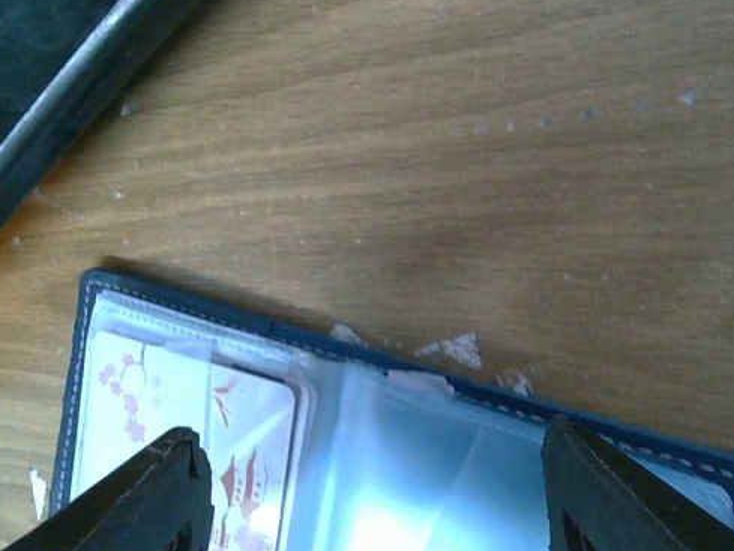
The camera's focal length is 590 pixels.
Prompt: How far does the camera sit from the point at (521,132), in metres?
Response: 0.106 m.

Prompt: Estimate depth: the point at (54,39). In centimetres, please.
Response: Somewhere near 9.8 cm.

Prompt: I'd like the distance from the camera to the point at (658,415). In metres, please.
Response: 0.100 m, roughly.

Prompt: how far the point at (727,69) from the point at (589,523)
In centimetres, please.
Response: Around 7.3 cm, point to point.

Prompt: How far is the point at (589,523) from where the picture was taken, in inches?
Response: The point at (589,523) sits about 3.1 in away.

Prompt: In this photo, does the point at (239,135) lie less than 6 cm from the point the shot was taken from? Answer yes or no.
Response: no

